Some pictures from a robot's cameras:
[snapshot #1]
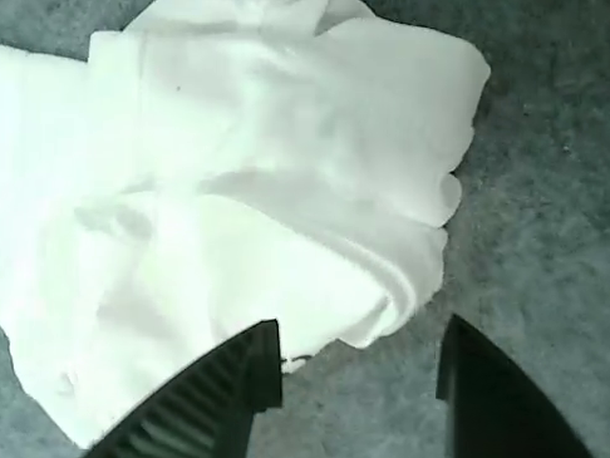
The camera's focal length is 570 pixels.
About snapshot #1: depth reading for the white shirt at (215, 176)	17 centimeters
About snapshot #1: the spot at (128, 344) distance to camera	18 centimeters
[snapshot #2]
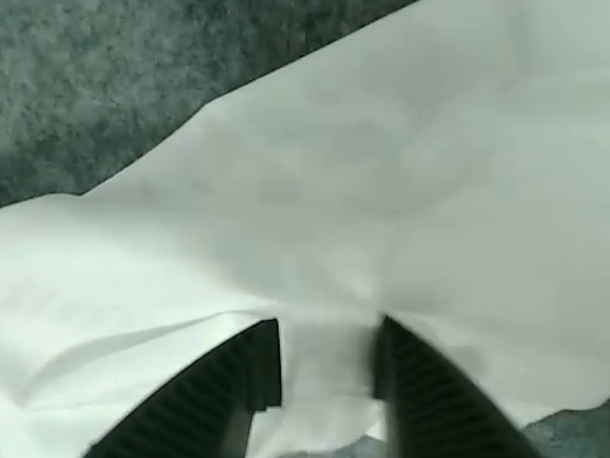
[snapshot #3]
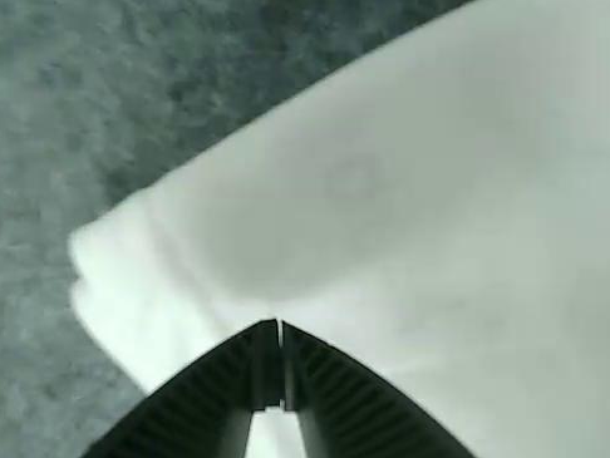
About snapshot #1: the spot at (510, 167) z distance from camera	19 centimeters
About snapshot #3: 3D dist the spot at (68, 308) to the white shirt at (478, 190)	11 centimeters
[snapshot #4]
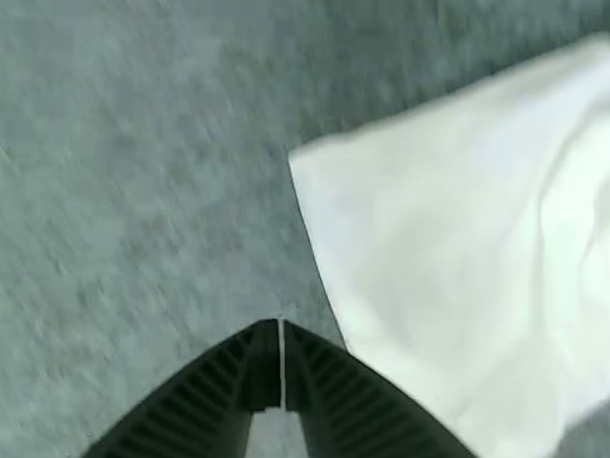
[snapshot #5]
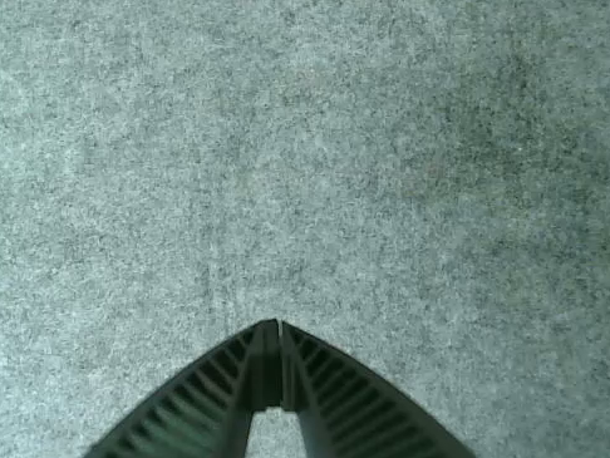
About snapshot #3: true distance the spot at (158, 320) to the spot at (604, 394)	12 centimeters
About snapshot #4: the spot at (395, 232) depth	21 centimeters
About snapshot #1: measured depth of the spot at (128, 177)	18 centimeters
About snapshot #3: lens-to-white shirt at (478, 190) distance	14 centimeters
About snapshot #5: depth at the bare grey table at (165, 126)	27 centimeters
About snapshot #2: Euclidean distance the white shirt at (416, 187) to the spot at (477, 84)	3 centimeters
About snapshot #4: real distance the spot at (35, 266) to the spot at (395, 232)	15 centimeters
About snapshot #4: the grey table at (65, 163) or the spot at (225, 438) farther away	The grey table at (65, 163)
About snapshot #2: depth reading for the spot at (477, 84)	15 centimeters
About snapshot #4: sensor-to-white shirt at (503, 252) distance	21 centimeters
